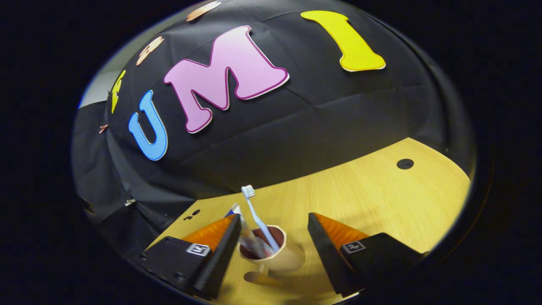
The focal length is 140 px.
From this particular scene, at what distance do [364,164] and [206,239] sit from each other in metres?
0.415

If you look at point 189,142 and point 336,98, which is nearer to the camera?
point 336,98

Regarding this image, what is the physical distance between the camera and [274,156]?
416mm

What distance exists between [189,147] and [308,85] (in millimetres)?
447

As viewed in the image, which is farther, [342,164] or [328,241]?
[342,164]

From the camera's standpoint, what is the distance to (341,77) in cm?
26.4

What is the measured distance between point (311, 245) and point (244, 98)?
0.408 meters

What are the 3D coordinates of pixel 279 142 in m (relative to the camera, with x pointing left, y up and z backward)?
(-0.022, 0.046, -0.386)

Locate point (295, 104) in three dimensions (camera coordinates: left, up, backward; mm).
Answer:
(-61, 150, -322)

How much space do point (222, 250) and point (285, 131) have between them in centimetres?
34.2

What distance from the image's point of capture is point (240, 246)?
0.142m

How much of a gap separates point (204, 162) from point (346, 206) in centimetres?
47.3

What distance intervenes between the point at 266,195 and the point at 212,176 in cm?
23.1

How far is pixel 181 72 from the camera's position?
28.5 centimetres

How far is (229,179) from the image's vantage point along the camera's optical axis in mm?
504

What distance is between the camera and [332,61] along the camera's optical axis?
0.802ft

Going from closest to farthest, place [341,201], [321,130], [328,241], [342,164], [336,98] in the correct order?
[328,241] → [341,201] → [336,98] → [321,130] → [342,164]

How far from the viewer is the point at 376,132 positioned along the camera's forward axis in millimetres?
320

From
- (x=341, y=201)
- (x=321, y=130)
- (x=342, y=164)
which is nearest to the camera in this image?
(x=341, y=201)

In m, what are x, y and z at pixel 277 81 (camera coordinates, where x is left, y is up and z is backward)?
(-0.015, 0.215, -0.295)

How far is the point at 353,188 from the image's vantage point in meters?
0.272

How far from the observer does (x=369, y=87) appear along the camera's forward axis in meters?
0.257
